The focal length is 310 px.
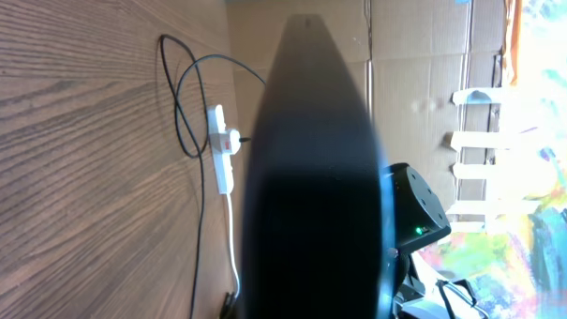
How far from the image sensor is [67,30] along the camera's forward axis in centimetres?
26.1

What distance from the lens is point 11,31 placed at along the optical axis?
20.9 cm

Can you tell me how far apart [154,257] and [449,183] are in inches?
39.75

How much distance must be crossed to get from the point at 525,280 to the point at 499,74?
0.793 metres

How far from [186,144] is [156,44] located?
0.548 feet

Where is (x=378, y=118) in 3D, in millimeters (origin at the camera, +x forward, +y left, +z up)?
(1010, -313, 134)

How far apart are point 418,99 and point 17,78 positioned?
101.3 cm

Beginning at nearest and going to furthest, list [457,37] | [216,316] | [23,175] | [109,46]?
[23,175]
[109,46]
[216,316]
[457,37]

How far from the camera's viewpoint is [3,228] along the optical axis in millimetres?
193

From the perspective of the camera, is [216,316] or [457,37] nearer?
[216,316]

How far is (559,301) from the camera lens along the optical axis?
1.176 meters

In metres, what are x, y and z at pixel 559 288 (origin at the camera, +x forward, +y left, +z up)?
(1.164, -1.064, -0.496)

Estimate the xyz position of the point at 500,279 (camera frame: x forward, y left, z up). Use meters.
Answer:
(1.158, -0.835, -0.460)

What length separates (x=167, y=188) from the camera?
1.442ft

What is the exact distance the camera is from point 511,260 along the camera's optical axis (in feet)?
3.739

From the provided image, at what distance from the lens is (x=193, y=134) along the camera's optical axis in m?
0.564

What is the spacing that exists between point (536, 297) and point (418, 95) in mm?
943

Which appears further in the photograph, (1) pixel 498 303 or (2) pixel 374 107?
(1) pixel 498 303

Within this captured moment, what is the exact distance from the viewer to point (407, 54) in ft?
3.164

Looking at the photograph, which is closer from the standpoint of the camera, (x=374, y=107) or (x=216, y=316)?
(x=216, y=316)

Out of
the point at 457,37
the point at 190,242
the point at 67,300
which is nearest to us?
the point at 67,300

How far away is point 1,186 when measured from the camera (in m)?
0.193

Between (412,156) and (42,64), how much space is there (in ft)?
3.362
